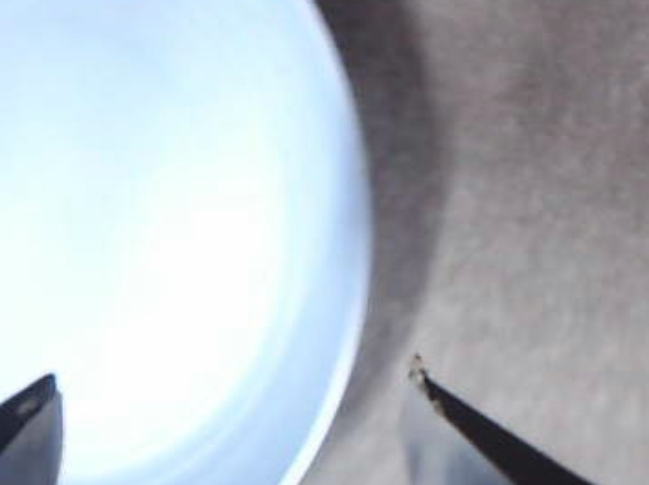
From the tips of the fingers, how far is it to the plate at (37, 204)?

12.9 cm.

